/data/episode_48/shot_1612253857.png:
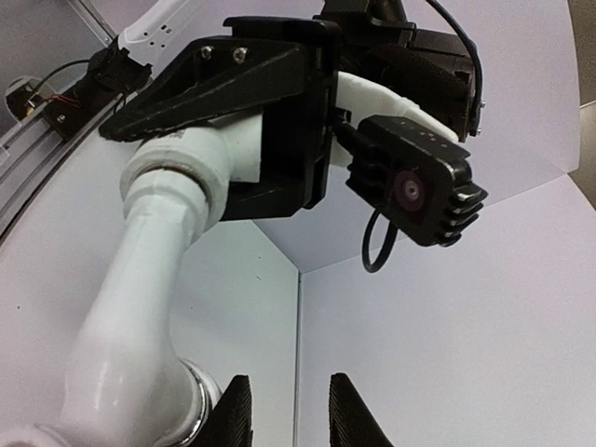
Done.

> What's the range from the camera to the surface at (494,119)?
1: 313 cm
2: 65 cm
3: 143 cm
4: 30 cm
2
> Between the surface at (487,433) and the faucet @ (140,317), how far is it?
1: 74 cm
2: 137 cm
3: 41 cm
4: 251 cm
1
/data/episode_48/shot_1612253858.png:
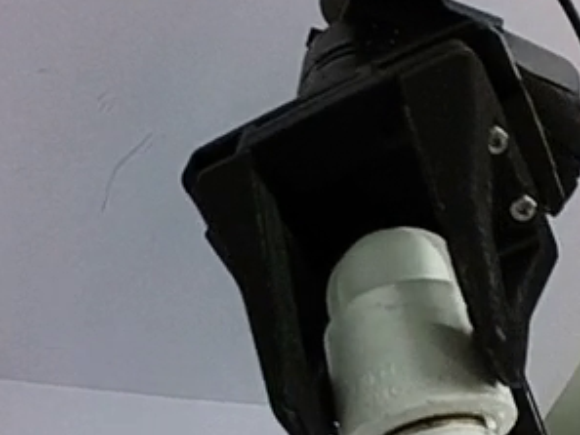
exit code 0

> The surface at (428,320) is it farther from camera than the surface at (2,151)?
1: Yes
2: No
2
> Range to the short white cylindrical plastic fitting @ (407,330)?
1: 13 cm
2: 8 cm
1
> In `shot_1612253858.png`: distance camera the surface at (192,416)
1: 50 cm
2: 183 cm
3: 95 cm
3
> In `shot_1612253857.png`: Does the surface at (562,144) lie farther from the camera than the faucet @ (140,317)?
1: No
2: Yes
2
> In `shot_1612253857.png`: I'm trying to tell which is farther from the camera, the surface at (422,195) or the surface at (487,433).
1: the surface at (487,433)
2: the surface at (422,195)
1
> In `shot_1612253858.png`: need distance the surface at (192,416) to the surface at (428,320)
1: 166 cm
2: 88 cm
2
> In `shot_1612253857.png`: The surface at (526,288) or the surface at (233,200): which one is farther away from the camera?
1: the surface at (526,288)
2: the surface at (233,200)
1
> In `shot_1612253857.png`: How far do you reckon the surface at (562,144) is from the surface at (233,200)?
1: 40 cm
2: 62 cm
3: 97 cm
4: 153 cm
3
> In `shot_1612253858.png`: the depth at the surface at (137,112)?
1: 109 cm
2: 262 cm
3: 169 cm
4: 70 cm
4
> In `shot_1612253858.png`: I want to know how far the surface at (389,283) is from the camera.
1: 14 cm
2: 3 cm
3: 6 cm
1
